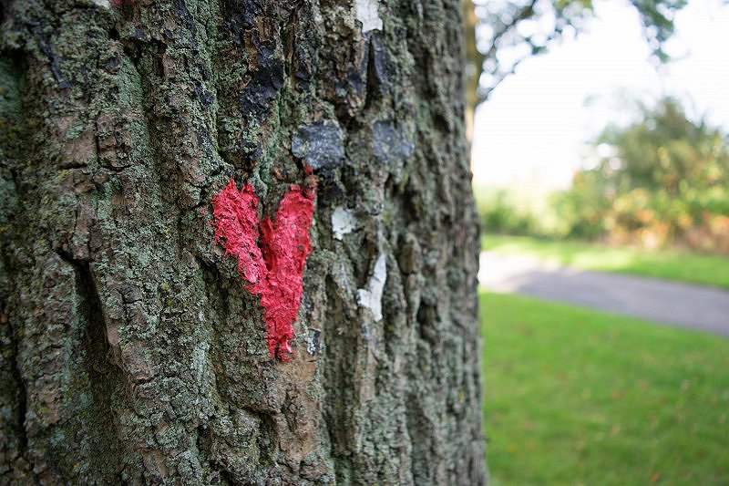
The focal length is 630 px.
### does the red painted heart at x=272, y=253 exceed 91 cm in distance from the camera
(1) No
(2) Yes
1

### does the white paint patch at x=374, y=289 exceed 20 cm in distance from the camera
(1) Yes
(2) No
1

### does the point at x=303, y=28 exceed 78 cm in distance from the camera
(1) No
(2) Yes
1

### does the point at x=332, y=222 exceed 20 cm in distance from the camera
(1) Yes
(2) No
1

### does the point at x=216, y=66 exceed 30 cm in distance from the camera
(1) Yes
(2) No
1

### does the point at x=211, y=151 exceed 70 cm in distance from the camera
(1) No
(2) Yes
1

